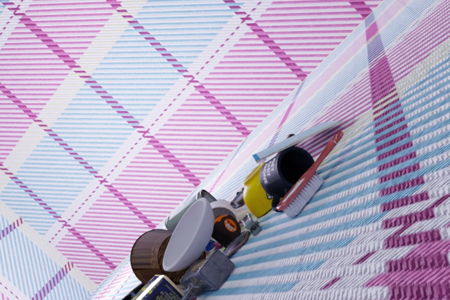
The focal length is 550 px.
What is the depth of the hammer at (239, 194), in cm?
126.8
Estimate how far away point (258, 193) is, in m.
1.018
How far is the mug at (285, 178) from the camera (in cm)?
93.5
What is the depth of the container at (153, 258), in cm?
115.2
